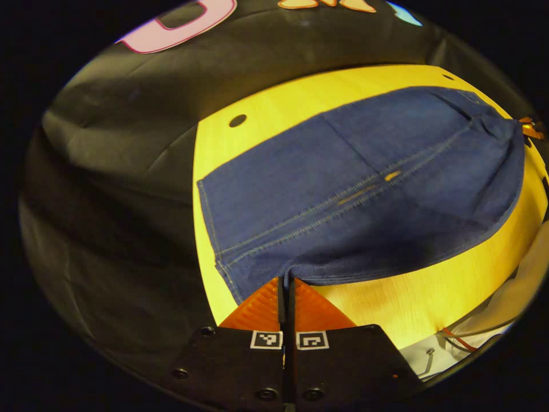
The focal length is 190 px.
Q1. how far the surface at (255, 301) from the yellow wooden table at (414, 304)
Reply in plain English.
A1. Straight-line distance, the surface at (255, 301) to the yellow wooden table at (414, 304): 216 millimeters.

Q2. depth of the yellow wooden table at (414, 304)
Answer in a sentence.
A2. The yellow wooden table at (414, 304) appears at a camera distance of 150 millimeters.

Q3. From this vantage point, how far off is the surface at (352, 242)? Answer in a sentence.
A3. Along the camera's viewing axis, the surface at (352, 242) is 210 millimeters out.

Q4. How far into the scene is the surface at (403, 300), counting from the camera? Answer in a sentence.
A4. The camera's distance to the surface at (403, 300) comes out to 161 millimeters.

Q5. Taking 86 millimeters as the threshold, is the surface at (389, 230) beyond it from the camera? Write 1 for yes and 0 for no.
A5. 1

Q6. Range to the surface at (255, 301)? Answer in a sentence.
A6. In camera coordinates, the surface at (255, 301) has a depth of 103 millimeters.

